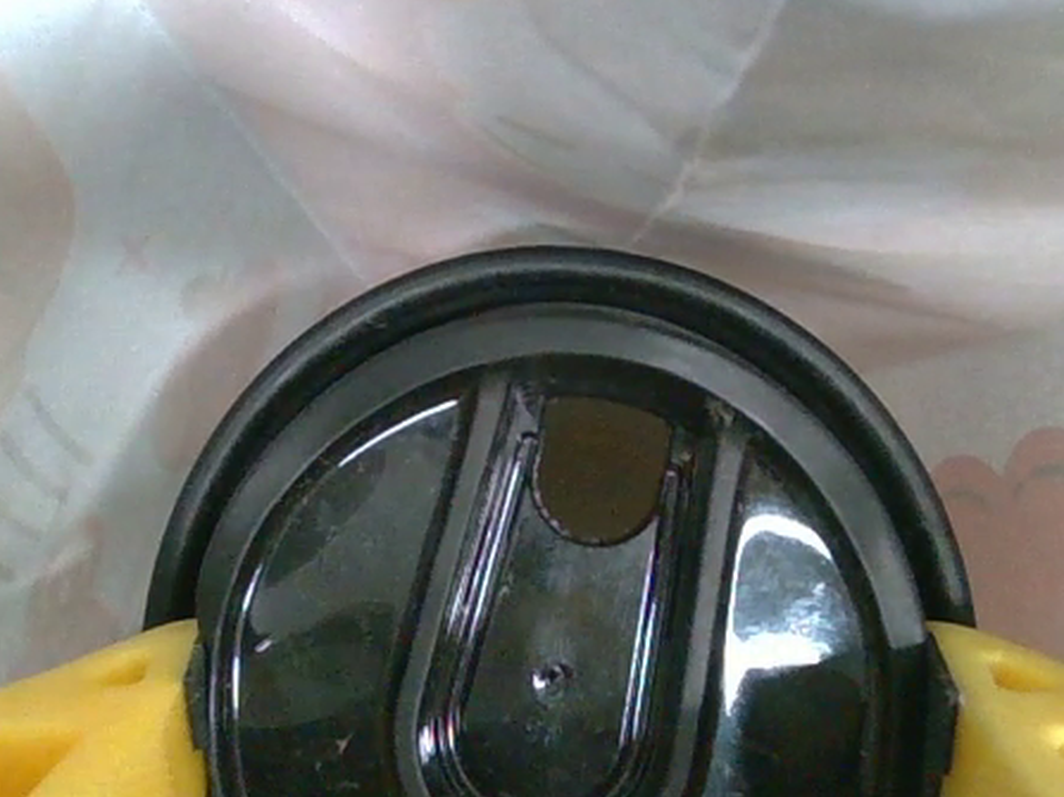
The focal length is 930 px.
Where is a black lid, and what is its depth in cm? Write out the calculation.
Position in the image: (562, 569)
Opposite edges: (155, 582), (962, 582)
Size in pixels = 962 - 155 = 807 px
True size: about 7.9 cm
Depth = focal length * true size / size in pixels = 930 * 7.9 / 807 = 9.1 cm
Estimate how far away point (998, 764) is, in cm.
7.1
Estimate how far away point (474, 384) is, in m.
0.089
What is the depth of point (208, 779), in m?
0.086
